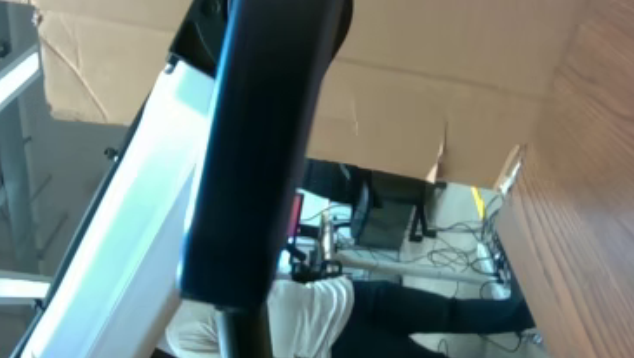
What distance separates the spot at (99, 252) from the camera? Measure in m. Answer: roughly 0.25 meters
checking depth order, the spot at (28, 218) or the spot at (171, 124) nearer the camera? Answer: the spot at (171, 124)
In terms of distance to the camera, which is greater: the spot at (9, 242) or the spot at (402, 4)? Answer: the spot at (9, 242)
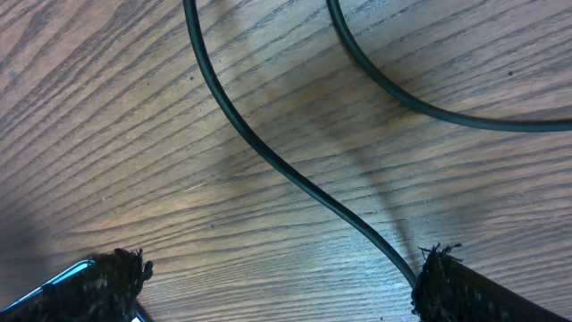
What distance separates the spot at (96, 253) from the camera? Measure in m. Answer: roughly 0.21 meters
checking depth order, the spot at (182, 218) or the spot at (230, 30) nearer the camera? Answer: the spot at (230, 30)
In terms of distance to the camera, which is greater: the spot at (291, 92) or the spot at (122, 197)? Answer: the spot at (122, 197)
